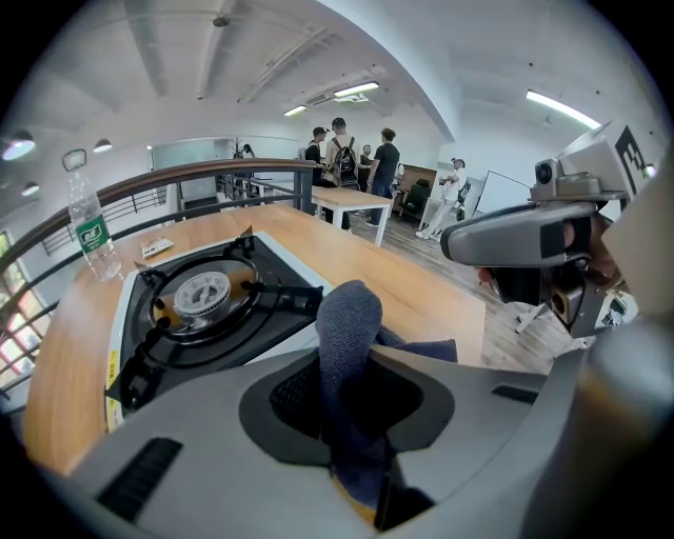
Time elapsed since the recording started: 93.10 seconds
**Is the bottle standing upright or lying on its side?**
Standing upright

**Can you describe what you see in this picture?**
A gripper holds a dark cloth by a wooden table with a gas stove and a bottle on it, while several people stand in the background of a bright room.

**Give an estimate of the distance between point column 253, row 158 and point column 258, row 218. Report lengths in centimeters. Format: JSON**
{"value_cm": 43.3}

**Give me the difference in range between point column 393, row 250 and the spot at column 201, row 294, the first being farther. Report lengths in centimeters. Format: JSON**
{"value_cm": 213.9}

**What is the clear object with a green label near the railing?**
It is a plastic bottle.

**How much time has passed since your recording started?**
93.10 seconds have passed since the recording started.

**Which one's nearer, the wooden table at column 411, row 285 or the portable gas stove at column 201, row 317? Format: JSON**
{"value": "portable gas stove"}

